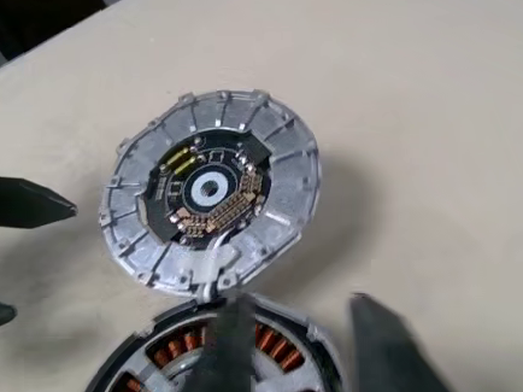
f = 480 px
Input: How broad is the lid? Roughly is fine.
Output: The real-world width of the lid is close to 82 mm.
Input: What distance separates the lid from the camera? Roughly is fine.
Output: Along the camera's viewing axis, the lid is 173 mm out.
